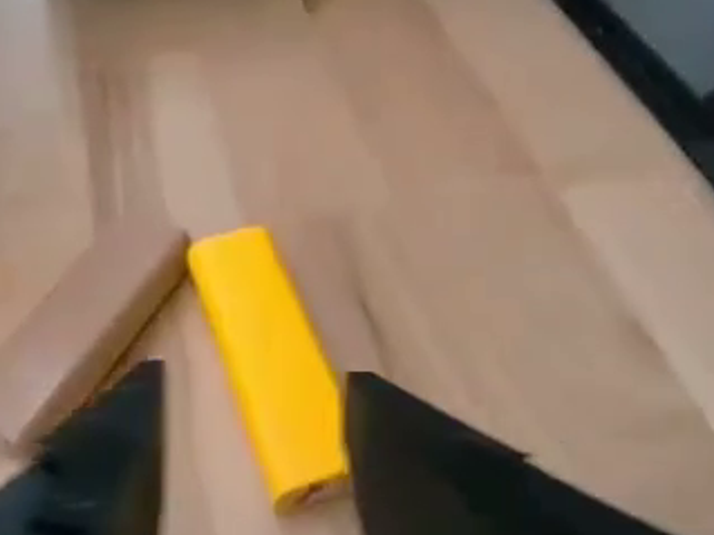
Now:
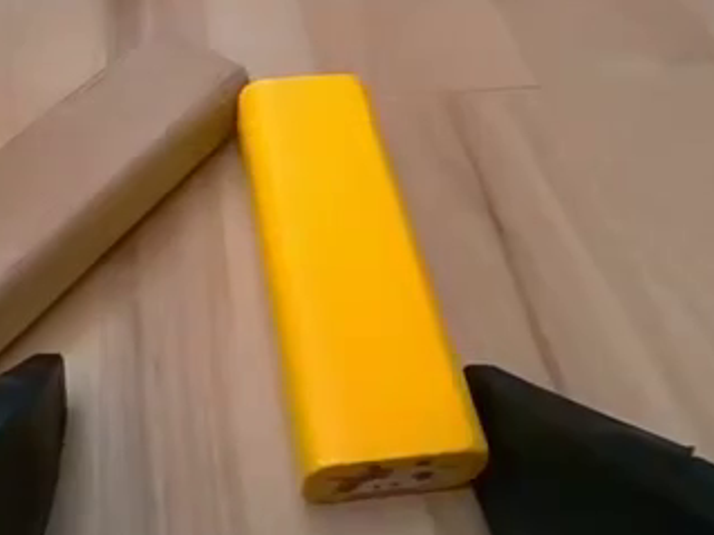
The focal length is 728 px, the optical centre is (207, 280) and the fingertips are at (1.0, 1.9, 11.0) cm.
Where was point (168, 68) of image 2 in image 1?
[137, 238]
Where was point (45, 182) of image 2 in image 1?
[66, 333]
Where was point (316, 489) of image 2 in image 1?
[281, 505]
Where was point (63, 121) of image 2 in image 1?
[71, 288]
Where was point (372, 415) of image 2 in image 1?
[306, 451]
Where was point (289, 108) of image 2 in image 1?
[219, 260]
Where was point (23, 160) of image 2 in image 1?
[50, 317]
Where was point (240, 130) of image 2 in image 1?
[191, 274]
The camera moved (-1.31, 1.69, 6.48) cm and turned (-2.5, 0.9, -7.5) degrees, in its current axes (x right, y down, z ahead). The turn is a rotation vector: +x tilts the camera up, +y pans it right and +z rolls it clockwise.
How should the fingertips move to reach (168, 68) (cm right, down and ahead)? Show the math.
Match in image 1: (137, 238)
Lens distortion: small
With the camera's turn undone = (137, 238) rotated by (2.5, -0.9, 7.5) degrees = (133, 196)
Parallax in y = 196 - 68 = 128 px
Pixels from centre = 196 - 280 = -84 px
Depth = (focal length * move down - pixels from centre * move ahead) / parallax = (728 * 1.69 - (-84) * 6.48) / 128 = (1230.32 - (-544.32)) / 128 = 1774.64 / 128 = 13.9 cm
Right of the camera = (x - centre x) * depth / focal length = (168 - 207) * 13.9 / 728 = -0.7 cm
Down from the camera = (y - centre y) * depth / focal length = (68 - 280) * 13.9 / 728 = -4.0 cm
Offset = (right, down, depth) - fingertips = (-0.7, -4.0, 13.9) - (1.0, 1.9, 11.0) = (-1.7, -5.9, 2.9) cm
Between the fingers? no
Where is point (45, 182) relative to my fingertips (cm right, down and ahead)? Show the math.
Match in image 1: (66, 333)
Lens distortion: small
With the camera's turn undone = (66, 333) rotated by (2.5, -0.9, 7.5) degrees = (51, 282)
Parallax in y = 282 - 182 = 100 px
Pixels from centre = 282 - 280 = 2 px
Depth = (focal length * move down - pixels from centre * move ahead) / parallax = (728 * 1.69 - 2 * 6.48) / 100 = (1230.32 - 12.96) / 100 = 1217.36 / 100 = 12.2 cm
Right of the camera = (x - centre x) * depth / focal length = (45 - 207) * 12.2 / 728 = -2.7 cm
Down from the camera = (y - centre y) * depth / focal length = (182 - 280) * 12.2 / 728 = -1.6 cm
Offset = (right, down, depth) - fingertips = (-2.7, -1.6, 12.2) - (1.0, 1.9, 11.0) = (-3.7, -3.5, 1.2) cm
Between the fingers? no
